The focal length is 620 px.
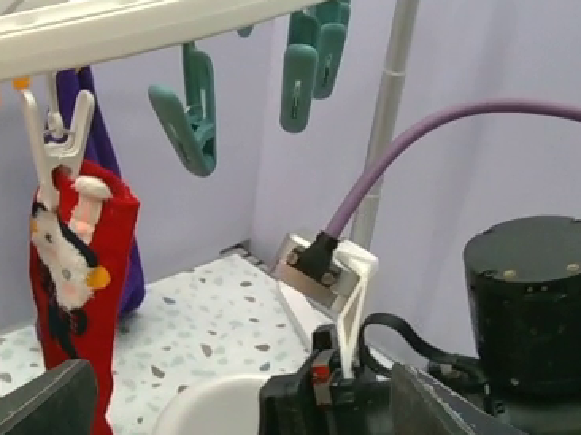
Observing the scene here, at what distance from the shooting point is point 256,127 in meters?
0.983

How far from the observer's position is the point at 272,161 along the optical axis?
99.1 cm

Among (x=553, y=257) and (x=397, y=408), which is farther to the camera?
(x=553, y=257)

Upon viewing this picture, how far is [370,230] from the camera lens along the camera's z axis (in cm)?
66.4

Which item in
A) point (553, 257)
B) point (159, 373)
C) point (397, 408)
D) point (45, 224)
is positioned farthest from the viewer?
point (159, 373)

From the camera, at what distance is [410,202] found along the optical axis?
80.9cm

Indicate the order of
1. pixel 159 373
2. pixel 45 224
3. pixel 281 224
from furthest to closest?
pixel 281 224
pixel 159 373
pixel 45 224

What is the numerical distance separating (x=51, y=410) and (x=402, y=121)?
2.372 ft

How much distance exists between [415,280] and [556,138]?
26.3 cm

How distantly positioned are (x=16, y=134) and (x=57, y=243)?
0.496 m

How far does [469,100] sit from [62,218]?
55.5cm

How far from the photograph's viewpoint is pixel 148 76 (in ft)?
2.660

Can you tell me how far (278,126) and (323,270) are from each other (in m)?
0.700

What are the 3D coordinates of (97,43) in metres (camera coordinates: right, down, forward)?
(-0.075, -0.067, 0.246)

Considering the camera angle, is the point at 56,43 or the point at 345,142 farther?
the point at 345,142

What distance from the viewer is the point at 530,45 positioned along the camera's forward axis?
66.0cm

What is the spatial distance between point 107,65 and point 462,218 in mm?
468

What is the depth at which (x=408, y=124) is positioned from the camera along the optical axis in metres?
0.789

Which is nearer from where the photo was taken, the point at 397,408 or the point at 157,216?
the point at 397,408

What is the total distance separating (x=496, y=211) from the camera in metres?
0.723

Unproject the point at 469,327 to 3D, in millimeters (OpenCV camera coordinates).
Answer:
(227, 141, 782)

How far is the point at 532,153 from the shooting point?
0.678m

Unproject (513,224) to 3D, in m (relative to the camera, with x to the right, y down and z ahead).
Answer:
(0.096, 0.003, 0.268)
